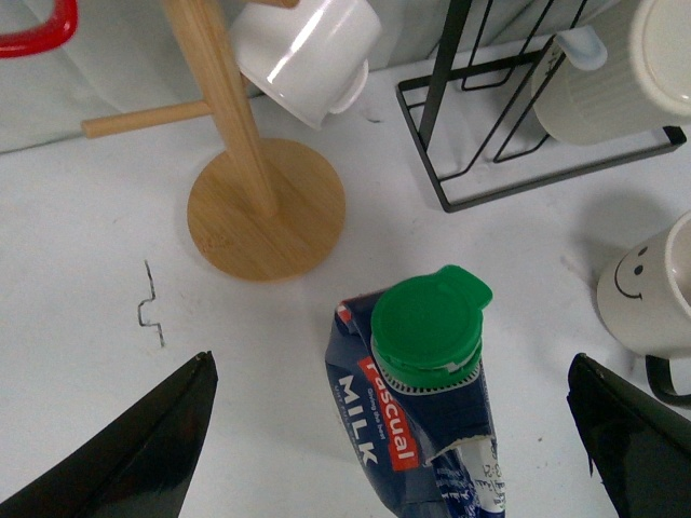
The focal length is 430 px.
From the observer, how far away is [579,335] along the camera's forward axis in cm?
32.8

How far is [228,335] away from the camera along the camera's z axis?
32.5 centimetres

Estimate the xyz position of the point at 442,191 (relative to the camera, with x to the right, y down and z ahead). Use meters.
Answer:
(0.078, -0.060, 0.350)

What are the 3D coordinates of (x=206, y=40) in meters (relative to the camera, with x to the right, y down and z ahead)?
(-0.058, -0.093, 0.176)

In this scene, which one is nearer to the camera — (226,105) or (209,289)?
(226,105)

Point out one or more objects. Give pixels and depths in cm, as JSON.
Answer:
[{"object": "green cap", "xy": [427, 325], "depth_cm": 12.0}]

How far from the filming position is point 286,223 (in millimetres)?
339

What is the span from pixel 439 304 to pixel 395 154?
0.905ft

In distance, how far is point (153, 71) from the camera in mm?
306

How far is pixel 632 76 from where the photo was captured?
0.22 m

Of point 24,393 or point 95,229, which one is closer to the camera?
point 24,393

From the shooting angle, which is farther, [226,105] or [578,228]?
[578,228]

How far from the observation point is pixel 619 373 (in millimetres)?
319

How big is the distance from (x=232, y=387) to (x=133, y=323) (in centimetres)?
9.3

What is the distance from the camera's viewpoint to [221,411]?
12.11 inches

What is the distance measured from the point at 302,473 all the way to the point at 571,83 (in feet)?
1.01

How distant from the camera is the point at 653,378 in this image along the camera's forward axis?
11.76 inches

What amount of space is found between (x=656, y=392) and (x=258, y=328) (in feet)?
0.93
